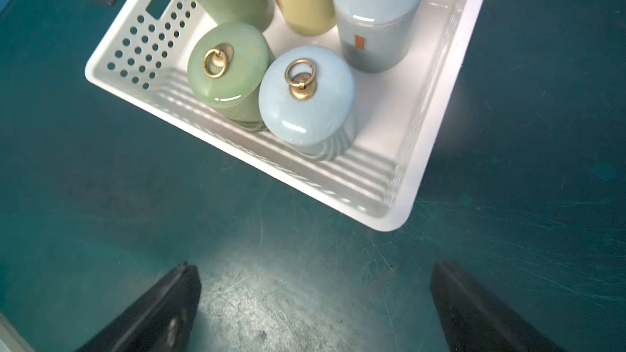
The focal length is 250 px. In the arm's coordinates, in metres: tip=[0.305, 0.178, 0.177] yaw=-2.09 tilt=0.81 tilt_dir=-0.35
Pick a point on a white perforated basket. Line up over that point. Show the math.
White perforated basket: at (301, 186)
Where the gripper would land: (341, 253)
Offset right in the picture: about -0.022 m
Offset up in the picture: about 0.048 m
Picture right, in the arm's axes = (cos(yaw), sin(yaw)) = (cos(-2.09), sin(-2.09)) = (-0.496, -0.868)
Picture up, in the arm's axes = (-sin(yaw), cos(yaw)) = (0.868, -0.496)
Move = offset right * picture right + offset up * picture up = -0.022 * (-0.496, -0.868) + 0.048 * (0.868, -0.496) = (0.053, -0.005) m
Goal = tip + move = (0.305, 0.178) + (0.053, -0.005) = (0.358, 0.173) m
Distance to move = sqrt(0.053^2 + (-0.005)^2) = 0.053 m
Lined up before the move (within 0.02 m)? 0.053 >= 0.02, so no
